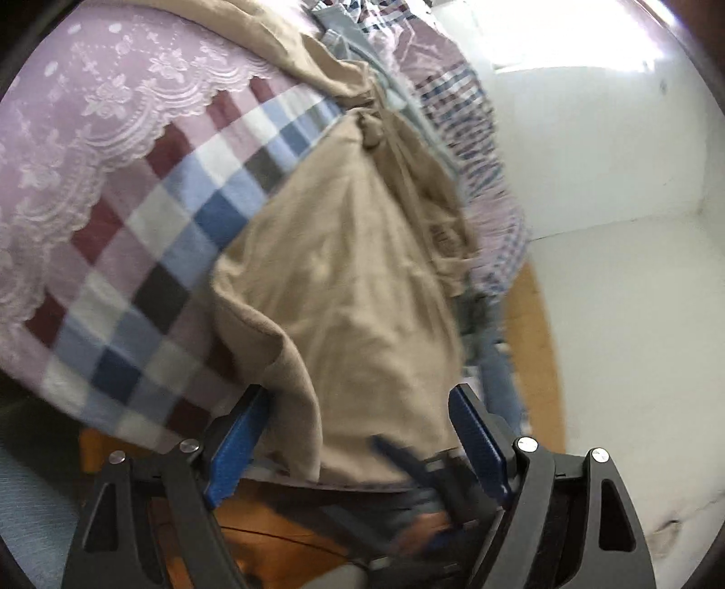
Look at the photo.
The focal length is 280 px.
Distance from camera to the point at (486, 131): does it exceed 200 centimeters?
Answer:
nope
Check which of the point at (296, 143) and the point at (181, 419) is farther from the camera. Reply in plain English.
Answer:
Of the point at (296, 143) and the point at (181, 419), the more distant from the viewpoint is the point at (296, 143).
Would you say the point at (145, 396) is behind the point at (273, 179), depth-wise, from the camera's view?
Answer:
nope
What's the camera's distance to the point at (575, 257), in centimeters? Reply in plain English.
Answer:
In camera coordinates, the point at (575, 257) has a depth of 137.0 centimeters.
